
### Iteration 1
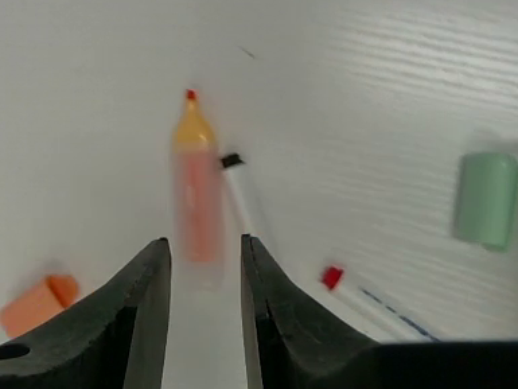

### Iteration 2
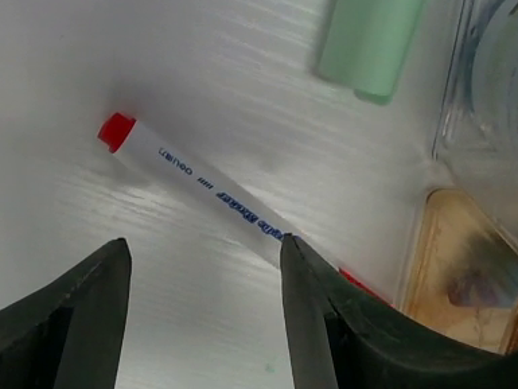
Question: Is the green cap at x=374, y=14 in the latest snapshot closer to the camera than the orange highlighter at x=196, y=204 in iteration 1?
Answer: yes

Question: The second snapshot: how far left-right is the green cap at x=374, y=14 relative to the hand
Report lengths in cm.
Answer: right 4.4

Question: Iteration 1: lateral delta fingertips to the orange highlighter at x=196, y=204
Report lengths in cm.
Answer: left 0.8

